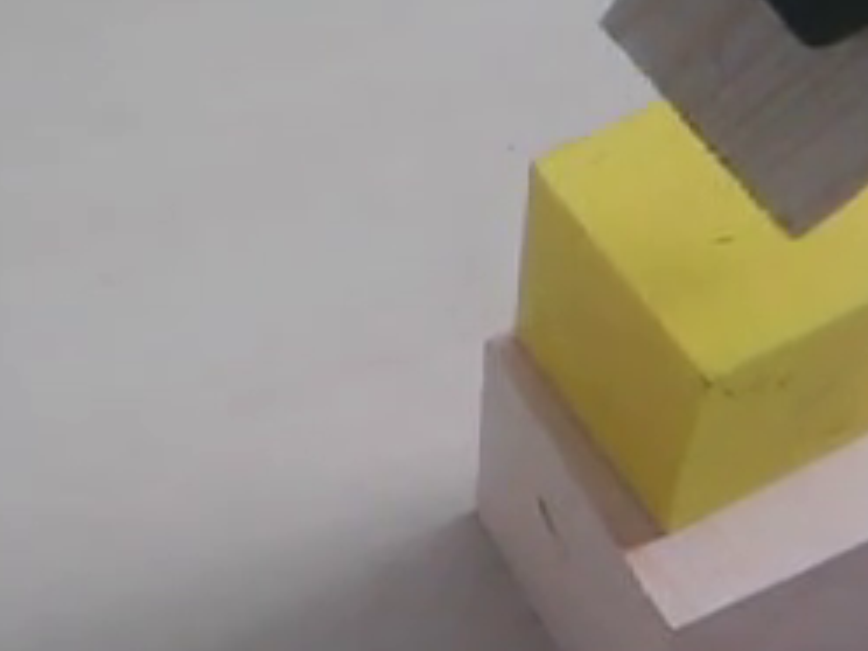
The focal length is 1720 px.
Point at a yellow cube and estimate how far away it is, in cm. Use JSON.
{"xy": [712, 344], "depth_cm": 31.1}
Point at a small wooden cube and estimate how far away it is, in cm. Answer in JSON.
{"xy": [687, 631], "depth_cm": 35.5}
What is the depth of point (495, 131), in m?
0.53
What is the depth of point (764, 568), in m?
0.35
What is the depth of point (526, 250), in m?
0.36
